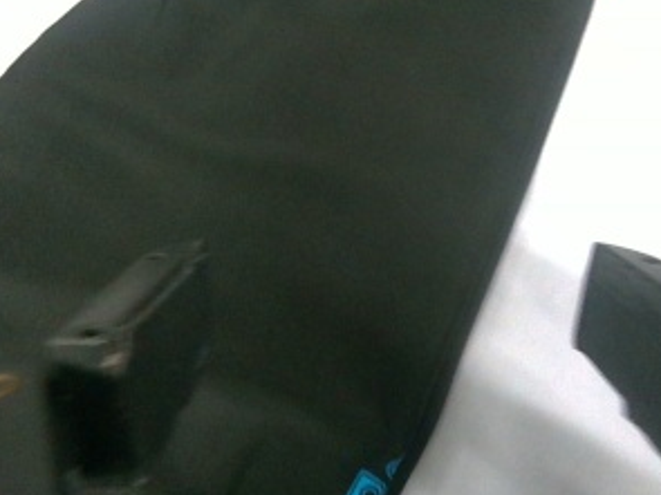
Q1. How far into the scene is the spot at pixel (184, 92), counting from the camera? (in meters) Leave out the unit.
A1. 0.181

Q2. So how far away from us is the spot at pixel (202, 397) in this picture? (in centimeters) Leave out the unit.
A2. 14.8

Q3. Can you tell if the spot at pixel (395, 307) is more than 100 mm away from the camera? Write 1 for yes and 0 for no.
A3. 1

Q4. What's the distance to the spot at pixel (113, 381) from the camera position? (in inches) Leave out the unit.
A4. 2.5

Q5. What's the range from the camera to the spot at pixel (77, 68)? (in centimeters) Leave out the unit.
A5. 19.3

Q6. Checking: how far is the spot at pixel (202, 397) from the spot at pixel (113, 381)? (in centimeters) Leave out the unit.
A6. 9.0

